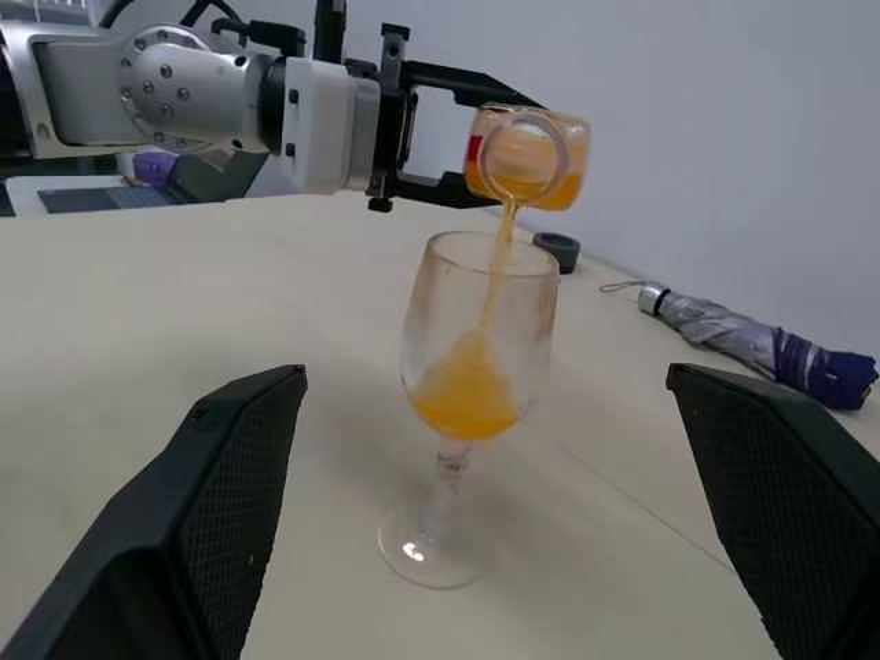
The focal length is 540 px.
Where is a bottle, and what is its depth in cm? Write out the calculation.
Location: (527, 151)
Endpoints: (469, 144), (586, 168)
Span in pixels = √((586 − 469)² + (168 − 144)²) = 119 px
Physical span ≈ 5.5 cm
Depth = focal length × physical span / span in pixels = 540 × 5.5 / 119 = 25.0 cm
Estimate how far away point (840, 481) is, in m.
0.06
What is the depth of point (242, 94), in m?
0.26
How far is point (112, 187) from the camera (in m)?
1.05
